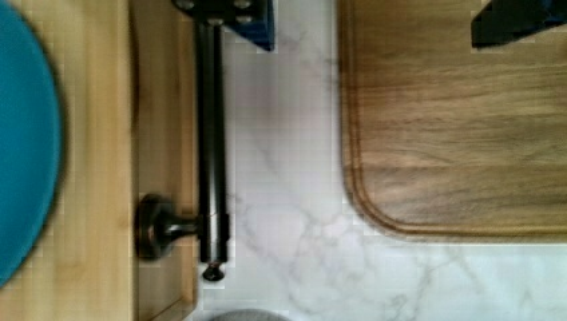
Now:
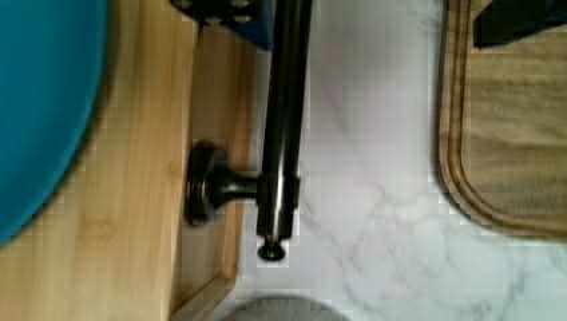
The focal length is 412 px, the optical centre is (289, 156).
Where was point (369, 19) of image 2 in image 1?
[284, 78]
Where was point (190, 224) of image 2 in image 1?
[145, 260]
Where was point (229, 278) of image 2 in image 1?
[189, 302]
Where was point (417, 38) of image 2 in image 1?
[323, 89]
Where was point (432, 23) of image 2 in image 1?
[332, 81]
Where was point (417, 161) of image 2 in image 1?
[334, 187]
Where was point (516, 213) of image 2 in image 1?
[411, 222]
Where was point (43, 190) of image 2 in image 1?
[27, 247]
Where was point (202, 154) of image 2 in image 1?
[147, 207]
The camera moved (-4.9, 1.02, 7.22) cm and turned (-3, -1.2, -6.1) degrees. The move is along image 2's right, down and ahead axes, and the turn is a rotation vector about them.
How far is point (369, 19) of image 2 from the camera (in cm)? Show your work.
Match in image 1: (284, 78)
Lens distortion: small
Without the rotation = (284, 78) rotated by (3, 1.2, 6.1) degrees = (302, 56)
Shift in x = 302 − 369 = -67 px
Pixels from centre = 302 − 289 = 13 px
Depth = (focal length × move right − pixels from centre × move ahead) / shift = (412 × (-4.9) − 13 × 7.22) / (-67) = (-2018.8 − 93.86) / (-67) = -2112.66 / (-67) = 31.5 cm
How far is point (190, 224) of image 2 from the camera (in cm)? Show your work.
Match in image 1: (145, 260)
Lens distortion: small
Without the rotation = (145, 260) rotated by (3, 1.2, 6.1) degrees = (147, 222)
Shift in x = 147 − 190 = -43 px
Pixels from centre = 147 − 289 = -142 px
Depth = (focal length × move right − pixels from centre × move ahead) / shift = (412 × (-4.9) − (-142) × 7.22) / (-43) = (-2018.8 − (-1025.24)) / (-43) = -993.56 / (-43) = 23.1 cm
